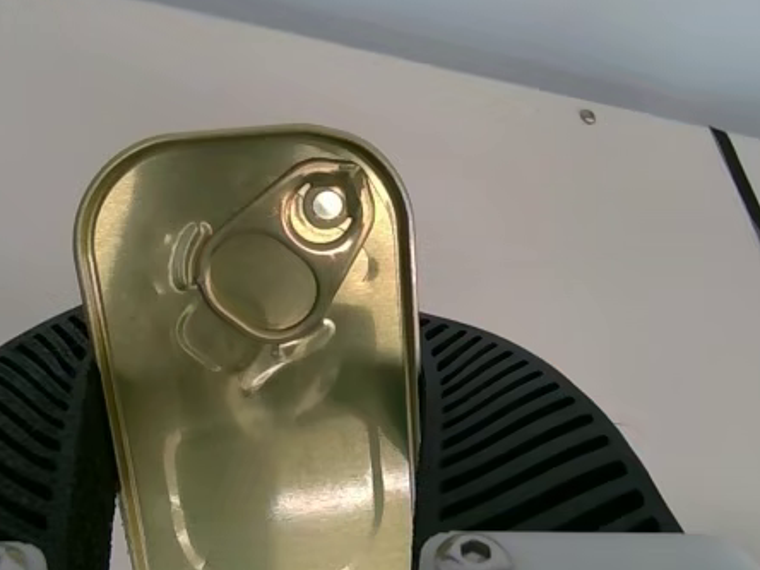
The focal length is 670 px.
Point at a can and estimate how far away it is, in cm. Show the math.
Position in the image: (245, 264)
Opposite edges: (106, 404), (415, 379)
Apparent size = √((415 - 106)² + (404 - 379)²) = 310 px
True size ≈ 5.1 cm
Distance = focal length · true size / apparent size = 670 · 5.1 / 310 = 11.0 cm
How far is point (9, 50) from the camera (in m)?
0.344
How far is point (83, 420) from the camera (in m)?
0.098
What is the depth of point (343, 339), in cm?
11.1
